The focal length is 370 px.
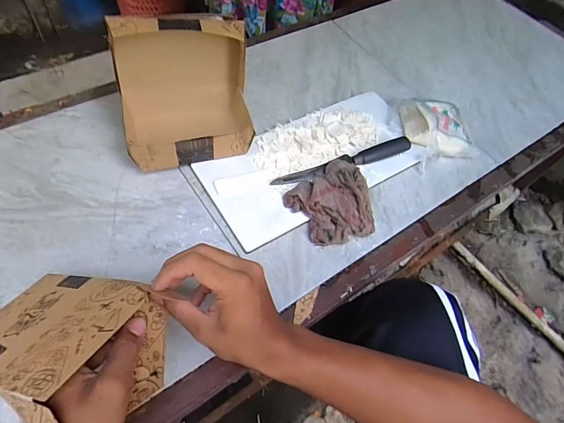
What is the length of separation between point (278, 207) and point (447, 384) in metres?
0.320

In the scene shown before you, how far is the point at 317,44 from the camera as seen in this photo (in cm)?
79.2

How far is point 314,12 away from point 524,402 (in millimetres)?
1234

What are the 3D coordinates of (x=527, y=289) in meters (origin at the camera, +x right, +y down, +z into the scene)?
(0.847, 0.269, 1.278)

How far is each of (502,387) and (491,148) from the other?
2.560 feet

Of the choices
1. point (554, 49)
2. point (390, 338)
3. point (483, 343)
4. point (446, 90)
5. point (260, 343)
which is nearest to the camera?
point (260, 343)

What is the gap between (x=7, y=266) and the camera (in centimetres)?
48.3

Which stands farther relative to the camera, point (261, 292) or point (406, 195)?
point (406, 195)

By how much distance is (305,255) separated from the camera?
21.04 inches

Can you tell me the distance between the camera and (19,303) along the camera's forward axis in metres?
0.385

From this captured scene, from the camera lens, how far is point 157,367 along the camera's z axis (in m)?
0.344

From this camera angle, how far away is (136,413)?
411 millimetres

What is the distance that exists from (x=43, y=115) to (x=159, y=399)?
19.98 inches

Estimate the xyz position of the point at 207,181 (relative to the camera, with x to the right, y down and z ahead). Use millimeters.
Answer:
(-119, -48, 578)

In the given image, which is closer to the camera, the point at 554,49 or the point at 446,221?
the point at 446,221

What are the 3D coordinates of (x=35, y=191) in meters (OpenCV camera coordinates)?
(-0.370, -0.031, 0.544)

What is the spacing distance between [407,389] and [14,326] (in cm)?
36.9

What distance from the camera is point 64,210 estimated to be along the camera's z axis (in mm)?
536

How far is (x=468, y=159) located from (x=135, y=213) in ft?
1.899

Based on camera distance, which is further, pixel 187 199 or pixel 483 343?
pixel 483 343

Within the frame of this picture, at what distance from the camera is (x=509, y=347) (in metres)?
1.145

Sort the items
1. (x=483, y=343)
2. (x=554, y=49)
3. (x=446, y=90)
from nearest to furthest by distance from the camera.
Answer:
(x=446, y=90)
(x=554, y=49)
(x=483, y=343)

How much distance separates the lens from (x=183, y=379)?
43.8cm
